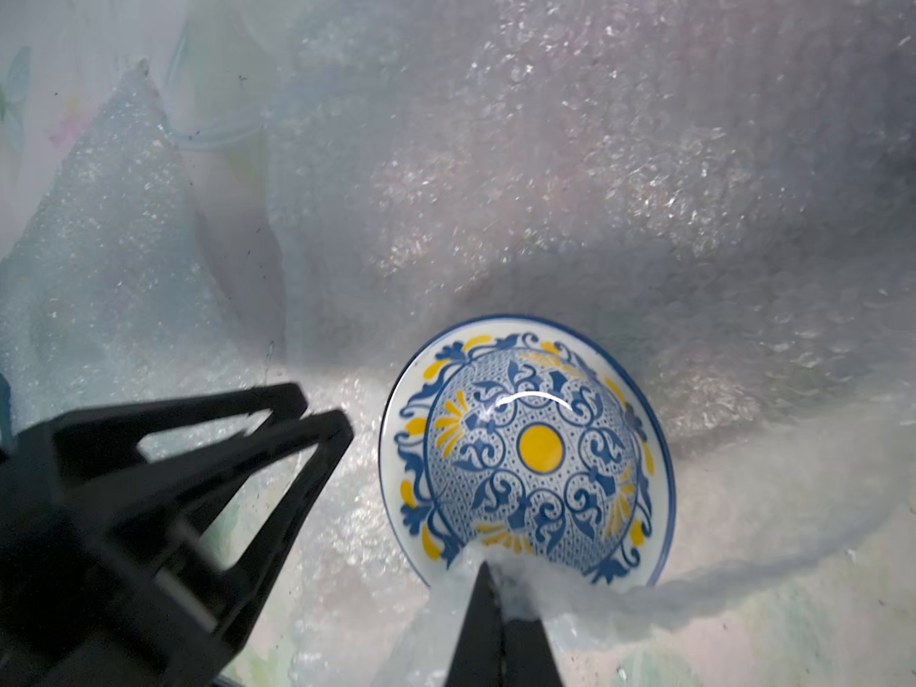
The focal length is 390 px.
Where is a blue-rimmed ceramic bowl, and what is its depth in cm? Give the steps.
Position in the image: (524, 456)
Edges: (525, 554), (530, 317)
Span in pixels = sqrt((530 - 525)**2 + (554 - 317)**2) = 237 px
Real span ~ 9.2 cm
Distance = focal length * real span / span in pixels = 390 * 9.2 / 237 = 15.1 cm
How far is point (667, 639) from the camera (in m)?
0.19
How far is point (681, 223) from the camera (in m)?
0.17
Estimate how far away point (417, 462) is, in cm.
17.0
